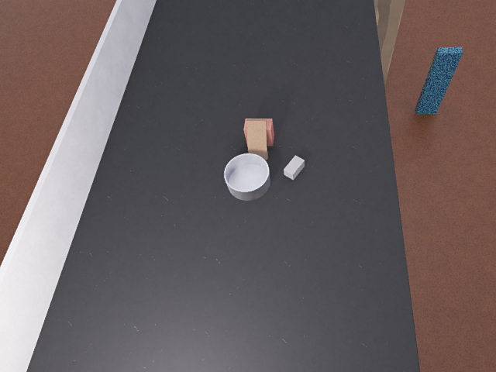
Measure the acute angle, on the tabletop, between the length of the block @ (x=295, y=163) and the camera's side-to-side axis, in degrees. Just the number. 52
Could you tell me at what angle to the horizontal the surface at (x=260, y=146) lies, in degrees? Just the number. 60
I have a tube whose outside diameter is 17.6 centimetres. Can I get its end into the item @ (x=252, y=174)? No.
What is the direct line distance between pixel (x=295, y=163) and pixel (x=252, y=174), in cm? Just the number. 13.5
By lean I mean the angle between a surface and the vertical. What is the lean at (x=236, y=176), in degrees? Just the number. 89
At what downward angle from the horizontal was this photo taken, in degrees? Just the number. 59
